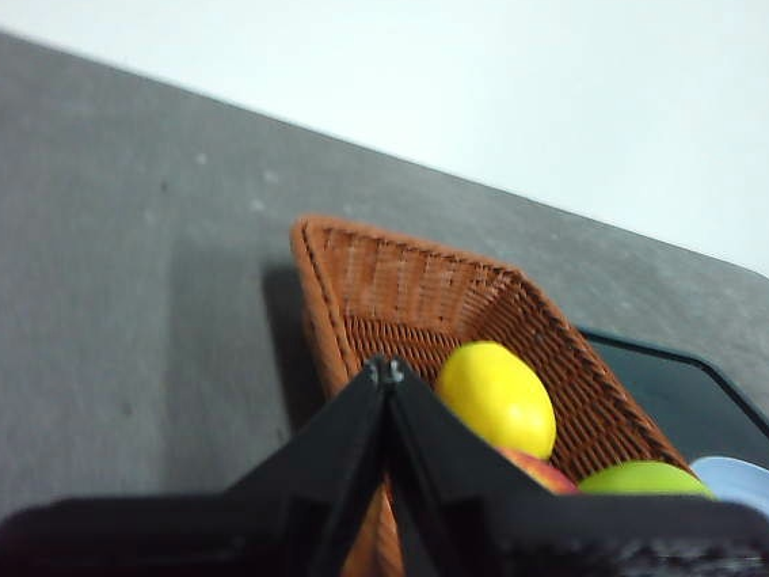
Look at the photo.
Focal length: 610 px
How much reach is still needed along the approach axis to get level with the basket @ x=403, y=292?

28.0 cm.

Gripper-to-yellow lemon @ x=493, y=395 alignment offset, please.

Right: 5.4 cm, then down: 10.6 cm.

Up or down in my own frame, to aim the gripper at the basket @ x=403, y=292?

Down.

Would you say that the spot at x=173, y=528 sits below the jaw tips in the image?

Yes.

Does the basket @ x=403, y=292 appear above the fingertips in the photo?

Yes.

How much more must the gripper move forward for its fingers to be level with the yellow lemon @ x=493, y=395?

15.3 cm.

